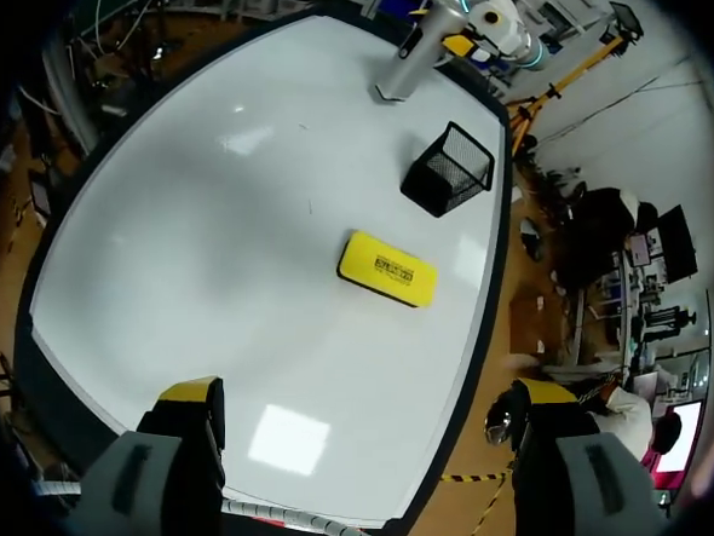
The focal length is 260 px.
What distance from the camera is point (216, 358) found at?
21.1 cm

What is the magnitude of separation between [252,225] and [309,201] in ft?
0.234

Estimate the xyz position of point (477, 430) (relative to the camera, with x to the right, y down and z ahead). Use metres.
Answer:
(0.698, 0.953, 1.155)

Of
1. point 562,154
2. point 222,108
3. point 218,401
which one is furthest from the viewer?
point 562,154

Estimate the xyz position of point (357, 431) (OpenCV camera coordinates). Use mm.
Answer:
(-1, 178, 238)

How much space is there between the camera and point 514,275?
1526 millimetres

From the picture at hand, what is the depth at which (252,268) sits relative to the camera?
0.807ft

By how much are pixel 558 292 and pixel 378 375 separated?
225.0 centimetres

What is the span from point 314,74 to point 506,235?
17.42 inches

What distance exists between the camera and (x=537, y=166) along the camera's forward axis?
2.108m

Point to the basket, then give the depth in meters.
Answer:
(450, 168), 0.252 meters

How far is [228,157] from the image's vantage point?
26.2 centimetres

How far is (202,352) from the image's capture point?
8.18 inches

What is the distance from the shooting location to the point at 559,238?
1803 mm

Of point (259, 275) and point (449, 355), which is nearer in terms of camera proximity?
point (259, 275)

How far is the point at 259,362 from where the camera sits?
22.6 centimetres

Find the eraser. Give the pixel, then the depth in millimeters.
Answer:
[390, 270], 268 millimeters

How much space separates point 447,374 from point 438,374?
14mm

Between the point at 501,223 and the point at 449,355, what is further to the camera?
the point at 501,223
